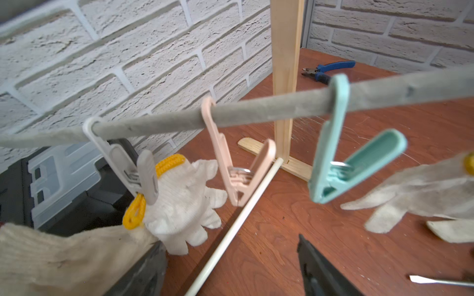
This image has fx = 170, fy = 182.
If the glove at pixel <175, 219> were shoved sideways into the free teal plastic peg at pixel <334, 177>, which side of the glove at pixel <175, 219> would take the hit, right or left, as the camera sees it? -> right
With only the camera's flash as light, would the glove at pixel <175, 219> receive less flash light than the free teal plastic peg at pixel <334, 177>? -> yes
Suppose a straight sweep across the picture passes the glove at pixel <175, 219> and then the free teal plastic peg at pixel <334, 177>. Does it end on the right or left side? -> right
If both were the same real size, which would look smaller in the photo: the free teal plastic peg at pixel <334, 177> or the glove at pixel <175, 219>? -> the glove
